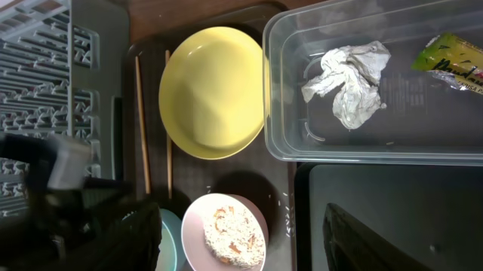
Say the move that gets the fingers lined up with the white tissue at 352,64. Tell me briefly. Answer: It needs 4.7 inches to the right and 1.3 inches up.
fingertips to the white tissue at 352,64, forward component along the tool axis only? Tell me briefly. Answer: About 7.6 inches, forward only.
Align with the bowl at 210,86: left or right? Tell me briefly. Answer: Going by the photo, left.
